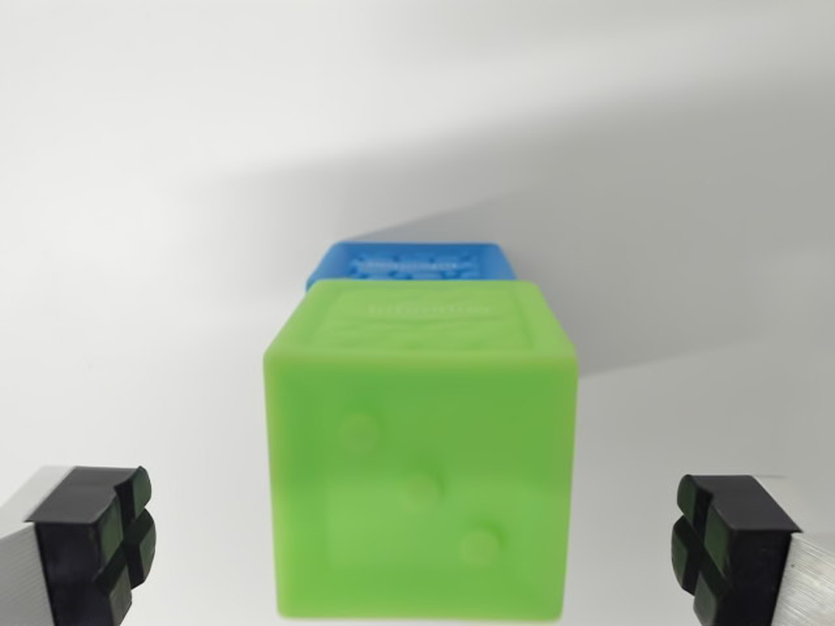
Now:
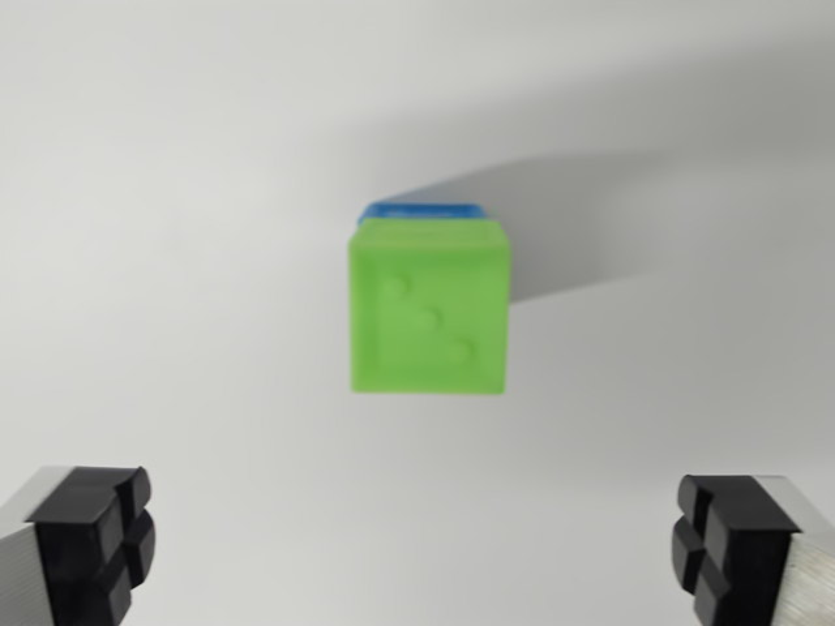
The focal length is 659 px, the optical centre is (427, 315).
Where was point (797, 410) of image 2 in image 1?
out of view
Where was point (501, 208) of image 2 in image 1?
[530, 250]
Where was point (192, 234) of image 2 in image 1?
[66, 285]
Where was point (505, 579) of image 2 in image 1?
out of view
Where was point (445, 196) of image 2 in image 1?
[447, 232]
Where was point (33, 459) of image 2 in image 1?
out of view
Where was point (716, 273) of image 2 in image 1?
out of view
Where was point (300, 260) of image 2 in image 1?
[230, 324]
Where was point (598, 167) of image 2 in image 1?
[675, 192]
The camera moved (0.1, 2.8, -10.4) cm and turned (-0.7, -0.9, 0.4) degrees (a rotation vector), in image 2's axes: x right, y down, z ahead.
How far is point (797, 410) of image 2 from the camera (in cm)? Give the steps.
Match in image 1: out of view, so can't triangulate
Estimated depth ≈ 34.2 cm
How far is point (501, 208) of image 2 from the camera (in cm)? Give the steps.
Match in image 1: (530, 250)
Lens distortion: small
Without the rotation = (530, 250) rotated by (0.7, 0.9, -0.4) degrees = (540, 241)
Shift in x = 540 − 501 = 39 px
Pixels from centre = 540 − 427 = 113 px
Depth = (focal length × move right − pixels from centre × move ahead) / shift = (659 × 0.1 − 113 × (-10.4)) / 39 = (65.9 − (-1175.2)) / 39 = 1241.1 / 39 = 31.8 cm
